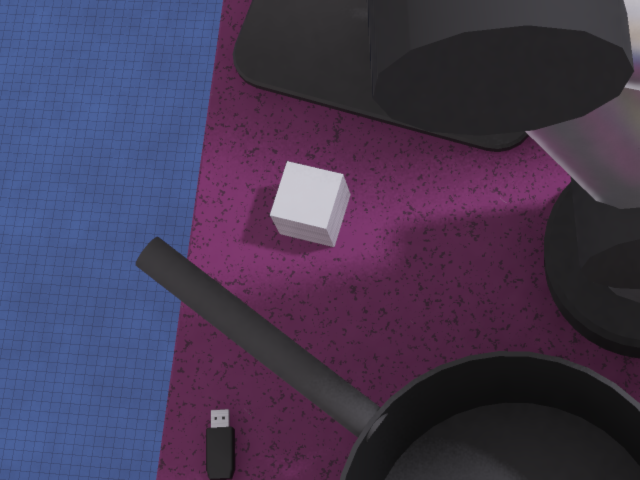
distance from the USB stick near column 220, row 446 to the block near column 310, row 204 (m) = 0.169
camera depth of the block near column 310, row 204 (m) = 1.013
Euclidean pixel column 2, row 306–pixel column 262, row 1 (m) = 0.805
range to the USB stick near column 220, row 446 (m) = 1.002
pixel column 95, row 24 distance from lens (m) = 1.891
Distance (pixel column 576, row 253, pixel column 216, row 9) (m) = 0.982
